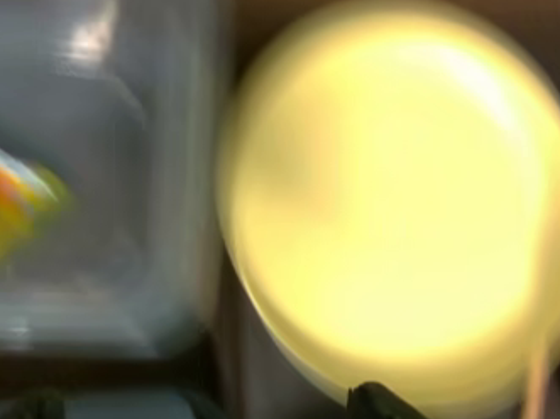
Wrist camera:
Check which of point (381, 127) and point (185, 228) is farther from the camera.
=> point (381, 127)
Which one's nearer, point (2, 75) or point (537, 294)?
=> point (2, 75)
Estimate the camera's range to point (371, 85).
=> 11.3 inches
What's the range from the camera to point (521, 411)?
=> 11.3 inches
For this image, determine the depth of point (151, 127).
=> 9.9 inches
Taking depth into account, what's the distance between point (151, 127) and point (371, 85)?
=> 4.4 inches
